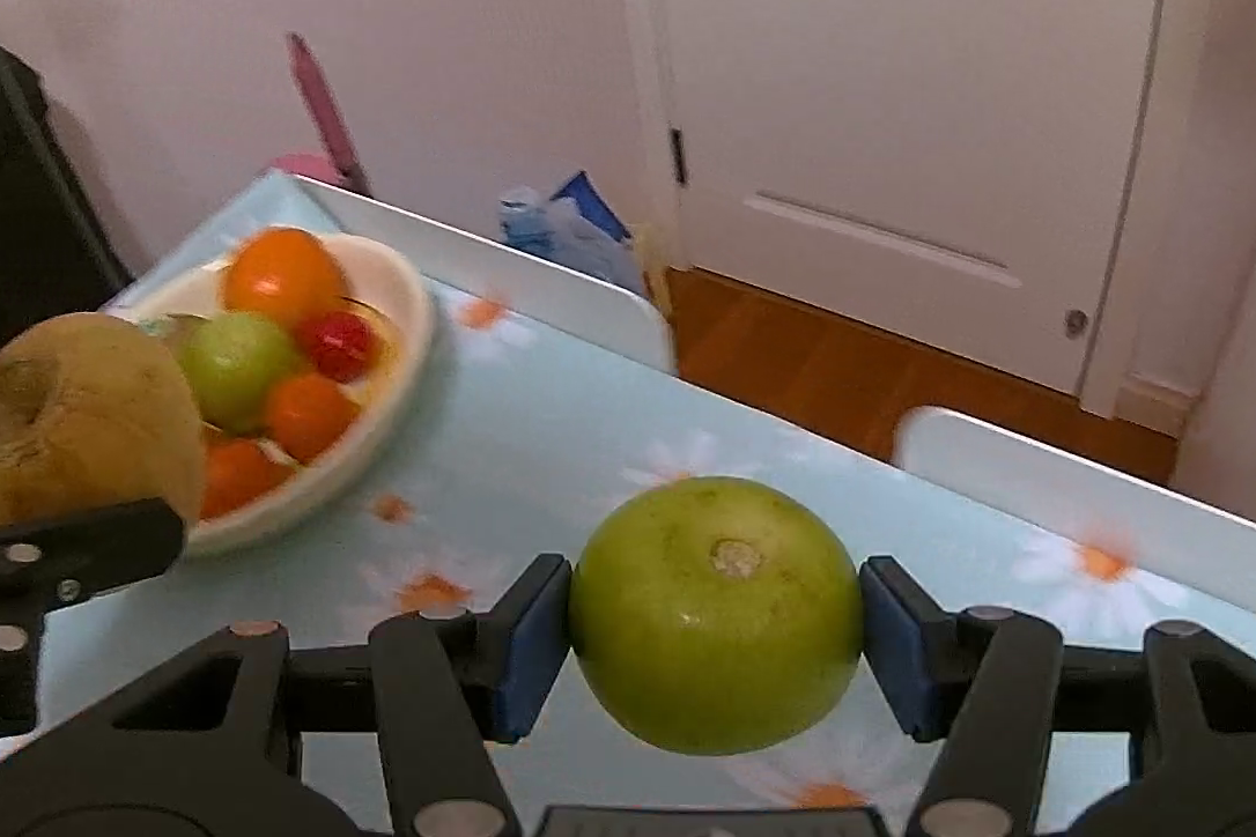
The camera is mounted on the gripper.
So how far away from us is the light blue daisy cloth in this picture?
Around 34.5cm.

Give me the width of the green apple at (713, 605), please.
The green apple at (713, 605): about 4.4cm.

Farther one, the small red fruit at (340, 343) or the green apple at (713, 605)?
Probably the small red fruit.

Between the light blue daisy cloth at (533, 432) and the small red fruit at (340, 343), how far is it?
Looks like 9.9cm.

